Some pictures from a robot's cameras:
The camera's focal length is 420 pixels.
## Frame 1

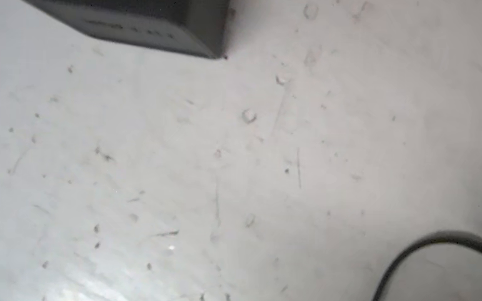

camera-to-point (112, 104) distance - 117mm
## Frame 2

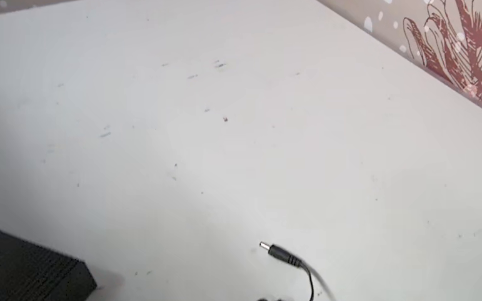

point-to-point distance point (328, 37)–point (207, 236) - 341mm
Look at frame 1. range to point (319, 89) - 103mm
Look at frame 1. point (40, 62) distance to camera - 123mm
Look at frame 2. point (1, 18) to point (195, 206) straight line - 398mm
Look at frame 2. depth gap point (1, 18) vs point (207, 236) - 266mm
